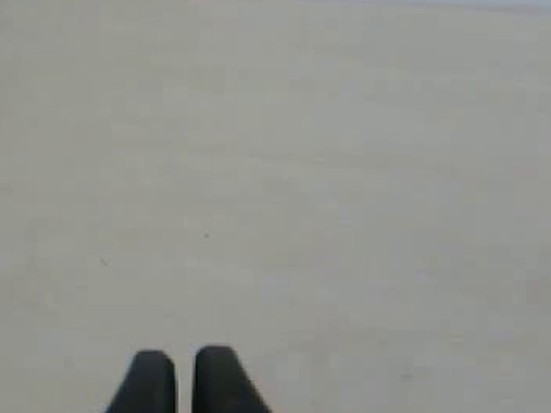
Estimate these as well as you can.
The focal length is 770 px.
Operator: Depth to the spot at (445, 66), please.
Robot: approx. 57.3 cm
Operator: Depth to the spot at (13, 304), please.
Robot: approx. 35.7 cm
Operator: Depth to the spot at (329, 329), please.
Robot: approx. 36.2 cm
